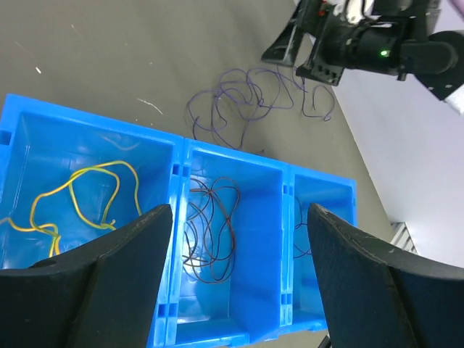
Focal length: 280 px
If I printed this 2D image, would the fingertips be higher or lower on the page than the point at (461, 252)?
higher
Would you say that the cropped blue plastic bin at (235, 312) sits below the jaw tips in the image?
yes
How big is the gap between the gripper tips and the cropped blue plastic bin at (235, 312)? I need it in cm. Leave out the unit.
31.3
